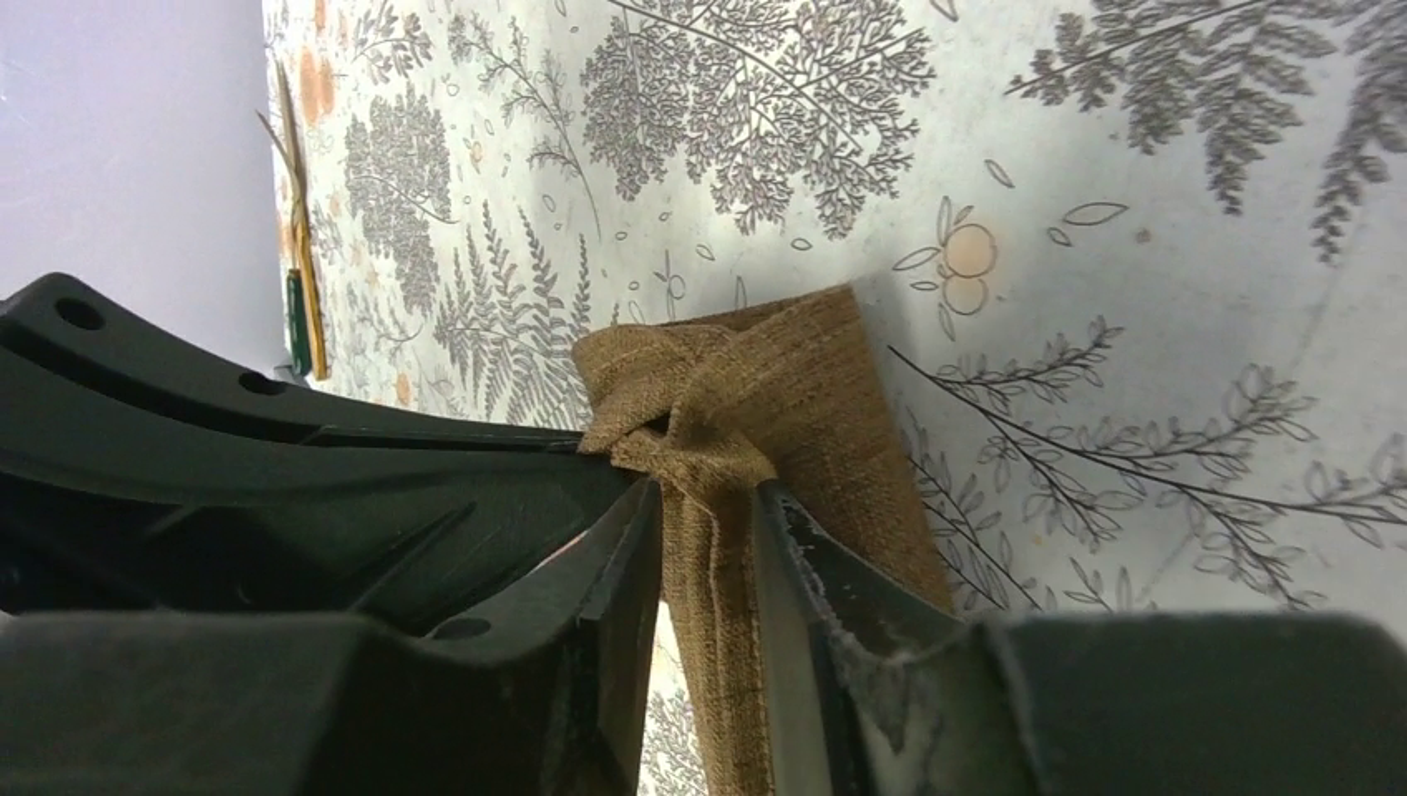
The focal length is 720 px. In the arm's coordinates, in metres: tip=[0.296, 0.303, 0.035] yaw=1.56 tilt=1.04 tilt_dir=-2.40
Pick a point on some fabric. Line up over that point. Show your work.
Fabric: at (759, 380)
Going straight down, the gripper lands at: (706, 494)
Error right in the image ≈ 0.011 m
Error up in the image ≈ 0.025 m
Image right, in the arm's axes = (cos(yaw), sin(yaw)) = (cos(1.56), sin(1.56)) = (0.011, 1.000)
Image up, in the arm's axes = (-sin(yaw), cos(yaw)) = (-1.000, 0.011)
Move = error right × image right + error up × image up = 0.011 × (0.011, 1.000) + 0.025 × (-1.000, 0.011) = (-0.025, 0.011) m
Target = tip + move = (0.296, 0.303) + (-0.025, 0.011) = (0.271, 0.314) m
Distance to move = √((-0.025)² + 0.011²) = 0.027 m
Lined up before moving (within 0.02 m)? 0.027 ≥ 0.02, so no
